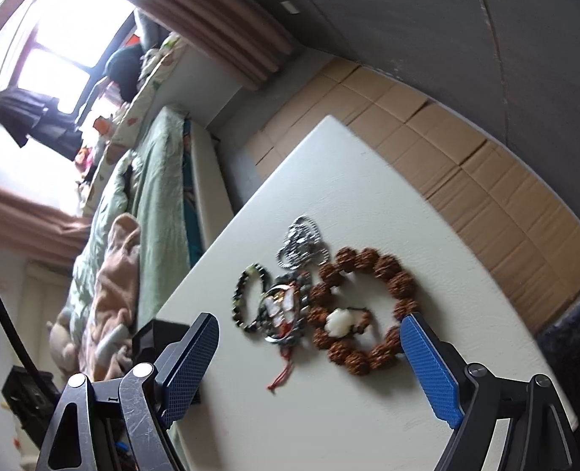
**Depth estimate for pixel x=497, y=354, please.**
0.105 meters

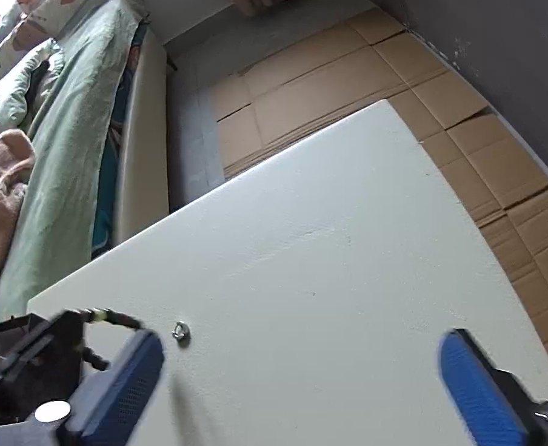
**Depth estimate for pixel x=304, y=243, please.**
0.243 meters

